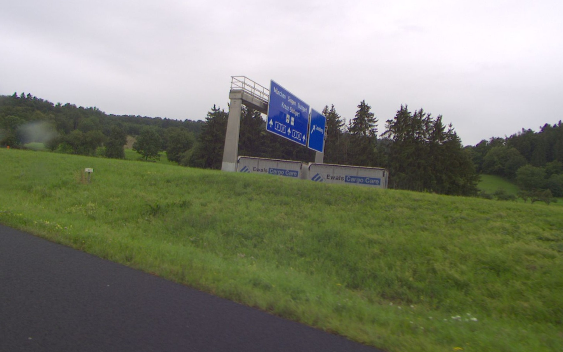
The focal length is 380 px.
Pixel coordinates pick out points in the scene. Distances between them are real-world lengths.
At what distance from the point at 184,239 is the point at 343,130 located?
7256 centimetres

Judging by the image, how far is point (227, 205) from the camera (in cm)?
1263

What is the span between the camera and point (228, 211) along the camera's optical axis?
11836mm

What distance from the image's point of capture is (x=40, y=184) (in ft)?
50.1

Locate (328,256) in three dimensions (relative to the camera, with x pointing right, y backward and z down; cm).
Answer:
(106, -862, 174)

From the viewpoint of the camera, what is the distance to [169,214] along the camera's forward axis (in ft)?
36.8

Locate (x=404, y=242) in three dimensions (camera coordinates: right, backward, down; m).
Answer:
(2.87, -9.01, 1.49)

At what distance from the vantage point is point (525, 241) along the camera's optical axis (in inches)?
348

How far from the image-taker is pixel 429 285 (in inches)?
288

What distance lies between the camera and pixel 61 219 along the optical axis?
945cm

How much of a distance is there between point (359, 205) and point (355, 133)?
68997 mm

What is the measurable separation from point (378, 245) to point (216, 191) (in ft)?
25.0

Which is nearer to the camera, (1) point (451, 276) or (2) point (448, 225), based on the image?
(1) point (451, 276)

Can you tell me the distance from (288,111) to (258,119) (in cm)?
4307

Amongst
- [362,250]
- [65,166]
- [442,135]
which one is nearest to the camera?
[362,250]

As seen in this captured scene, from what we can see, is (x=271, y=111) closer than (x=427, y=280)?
No

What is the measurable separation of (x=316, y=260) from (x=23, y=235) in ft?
19.6

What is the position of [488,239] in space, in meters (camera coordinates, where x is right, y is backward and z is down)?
(5.01, -9.40, 1.48)

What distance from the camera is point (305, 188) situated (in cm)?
1542

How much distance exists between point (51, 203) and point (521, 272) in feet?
45.4

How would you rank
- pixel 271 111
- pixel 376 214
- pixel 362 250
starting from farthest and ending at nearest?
pixel 271 111, pixel 376 214, pixel 362 250

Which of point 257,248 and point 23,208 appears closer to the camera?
point 257,248

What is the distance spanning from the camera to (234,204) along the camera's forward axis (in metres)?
12.7
